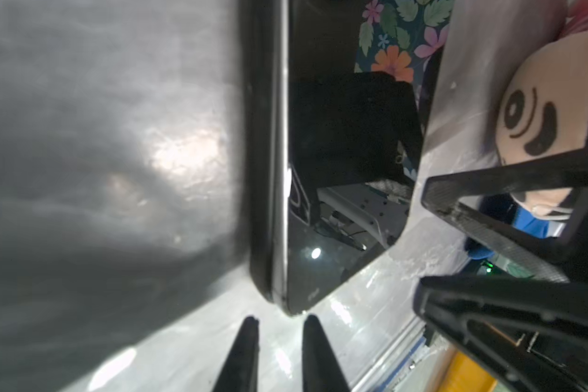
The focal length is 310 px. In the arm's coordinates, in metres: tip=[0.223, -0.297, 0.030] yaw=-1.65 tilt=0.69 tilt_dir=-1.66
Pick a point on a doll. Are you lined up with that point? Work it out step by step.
Doll: pixel (541, 104)
Going straight down, the gripper lands at: (238, 287)
Offset right in the picture ≈ 0.185 m
Offset up in the picture ≈ 0.033 m
Picture right, in the arm's axes = (cos(yaw), sin(yaw)) = (cos(-1.65), sin(-1.65)) = (-0.079, -0.997)
Picture up, in the arm's axes = (-sin(yaw), cos(yaw)) = (0.997, -0.079)
Move = offset right × picture right + offset up × picture up = 0.185 × (-0.079, -0.997) + 0.033 × (0.997, -0.079) = (0.018, -0.187) m
Target = tip + move = (0.223, -0.297) + (0.018, -0.187) = (0.241, -0.484) m
Distance to move = √(0.018² + (-0.187)²) = 0.188 m
Lined up (within 0.02 m)? 0.188 ≥ 0.02, so no
